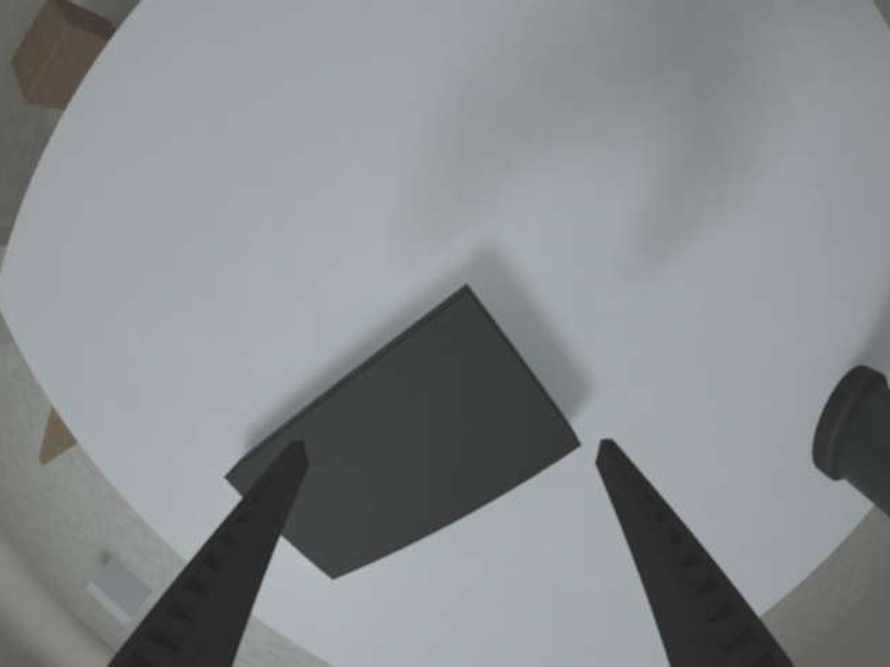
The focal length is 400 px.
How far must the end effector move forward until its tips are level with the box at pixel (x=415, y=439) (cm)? Approximately 4.3 cm
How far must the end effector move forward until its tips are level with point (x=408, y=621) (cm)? Approximately 4.3 cm
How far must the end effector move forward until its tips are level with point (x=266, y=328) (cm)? Approximately 7.4 cm
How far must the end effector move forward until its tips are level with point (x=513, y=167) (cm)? Approximately 8.2 cm
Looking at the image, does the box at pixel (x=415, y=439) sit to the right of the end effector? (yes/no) No
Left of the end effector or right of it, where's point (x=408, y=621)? Left
